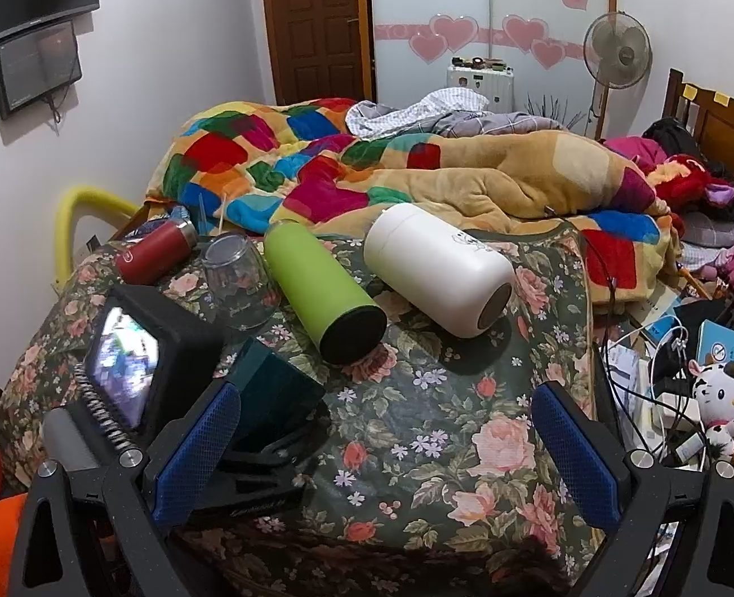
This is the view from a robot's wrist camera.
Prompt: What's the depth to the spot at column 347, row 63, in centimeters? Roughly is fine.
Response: Estimated at 225 cm.

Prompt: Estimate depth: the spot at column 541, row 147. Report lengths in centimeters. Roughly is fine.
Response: Maybe 58 cm.

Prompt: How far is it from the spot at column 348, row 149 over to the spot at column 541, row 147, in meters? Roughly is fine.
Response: I'd say 0.48 m.

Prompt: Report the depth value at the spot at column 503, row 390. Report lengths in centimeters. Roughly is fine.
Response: The depth is 27 cm.

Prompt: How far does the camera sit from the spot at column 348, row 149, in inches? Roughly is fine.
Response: 33 in.

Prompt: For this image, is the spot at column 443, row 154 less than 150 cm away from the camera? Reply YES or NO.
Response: YES

